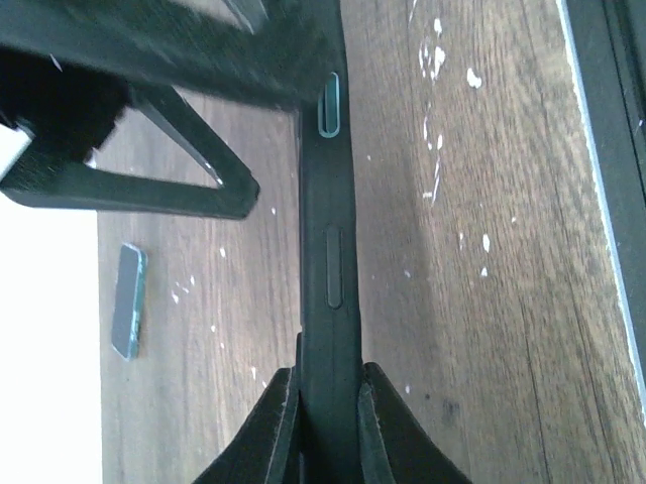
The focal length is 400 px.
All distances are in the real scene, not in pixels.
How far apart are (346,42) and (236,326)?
0.834 feet

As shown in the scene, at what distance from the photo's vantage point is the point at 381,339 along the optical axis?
9.94 inches

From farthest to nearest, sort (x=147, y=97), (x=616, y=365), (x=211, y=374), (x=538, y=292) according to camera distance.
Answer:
(x=211, y=374)
(x=538, y=292)
(x=616, y=365)
(x=147, y=97)

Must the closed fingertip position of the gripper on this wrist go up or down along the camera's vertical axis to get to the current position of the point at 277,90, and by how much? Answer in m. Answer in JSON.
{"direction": "up", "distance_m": 0.061}

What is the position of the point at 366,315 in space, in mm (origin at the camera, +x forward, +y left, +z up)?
(261, -26, -46)

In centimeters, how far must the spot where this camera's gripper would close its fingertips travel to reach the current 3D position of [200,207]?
7.7

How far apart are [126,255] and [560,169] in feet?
1.712

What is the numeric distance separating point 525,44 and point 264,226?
22.6cm

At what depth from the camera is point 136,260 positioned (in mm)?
510

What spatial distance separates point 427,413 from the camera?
0.228 m

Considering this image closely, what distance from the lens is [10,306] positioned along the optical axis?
569mm

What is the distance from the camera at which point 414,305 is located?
237mm

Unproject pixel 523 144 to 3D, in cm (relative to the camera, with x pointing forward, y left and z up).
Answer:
(19.6, -9.8, 5.0)

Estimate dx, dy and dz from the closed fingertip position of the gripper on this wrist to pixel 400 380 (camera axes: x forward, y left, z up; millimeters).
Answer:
(146, -44, -48)

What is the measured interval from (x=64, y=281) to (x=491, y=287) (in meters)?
0.655

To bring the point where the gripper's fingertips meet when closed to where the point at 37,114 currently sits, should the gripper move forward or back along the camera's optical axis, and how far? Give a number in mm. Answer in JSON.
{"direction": "forward", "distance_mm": 32}

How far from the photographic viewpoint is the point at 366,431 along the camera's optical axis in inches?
2.44

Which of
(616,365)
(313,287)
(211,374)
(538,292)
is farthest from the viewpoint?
(211,374)

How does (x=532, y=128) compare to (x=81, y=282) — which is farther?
(x=81, y=282)

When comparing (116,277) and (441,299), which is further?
(116,277)

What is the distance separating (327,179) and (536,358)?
6.22 inches

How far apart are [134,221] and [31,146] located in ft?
1.495

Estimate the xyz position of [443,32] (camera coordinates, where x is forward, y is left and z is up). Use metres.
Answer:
(0.228, -0.068, 0.124)

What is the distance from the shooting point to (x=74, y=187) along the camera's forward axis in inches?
4.92

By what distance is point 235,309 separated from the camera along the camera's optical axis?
367 millimetres

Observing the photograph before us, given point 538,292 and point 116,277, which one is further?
point 116,277

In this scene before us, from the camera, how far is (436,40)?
231mm
